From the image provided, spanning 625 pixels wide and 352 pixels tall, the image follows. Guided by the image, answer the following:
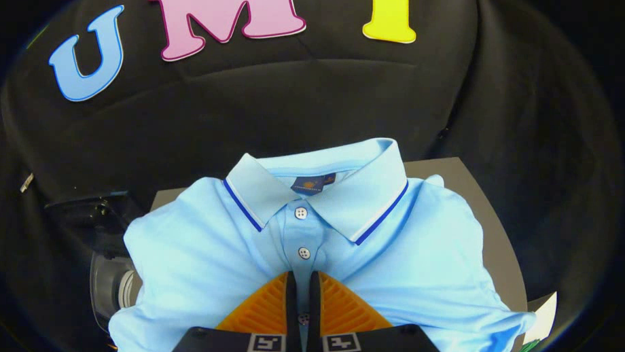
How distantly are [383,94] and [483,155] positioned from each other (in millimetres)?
412

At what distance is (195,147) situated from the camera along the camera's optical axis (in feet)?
1.95

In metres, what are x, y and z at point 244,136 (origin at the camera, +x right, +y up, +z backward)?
(-0.195, 0.132, -0.617)

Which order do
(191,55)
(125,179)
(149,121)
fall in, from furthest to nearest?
(125,179)
(149,121)
(191,55)

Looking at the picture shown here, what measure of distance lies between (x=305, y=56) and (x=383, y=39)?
0.22m

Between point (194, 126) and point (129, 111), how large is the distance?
21.7 centimetres

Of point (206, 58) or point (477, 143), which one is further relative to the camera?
point (477, 143)

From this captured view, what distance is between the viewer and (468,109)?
58.5 cm

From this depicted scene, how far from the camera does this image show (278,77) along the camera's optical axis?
0.51 meters

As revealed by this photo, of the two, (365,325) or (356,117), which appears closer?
(365,325)

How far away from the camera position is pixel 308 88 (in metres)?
0.56

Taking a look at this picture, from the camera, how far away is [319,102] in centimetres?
59.4

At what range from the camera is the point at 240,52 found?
1.443ft

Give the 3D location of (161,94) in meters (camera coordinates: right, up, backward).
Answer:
(-0.391, 0.253, -0.449)

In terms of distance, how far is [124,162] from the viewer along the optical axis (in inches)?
21.09

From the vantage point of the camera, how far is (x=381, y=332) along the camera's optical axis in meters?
0.06

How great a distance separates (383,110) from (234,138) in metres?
0.46
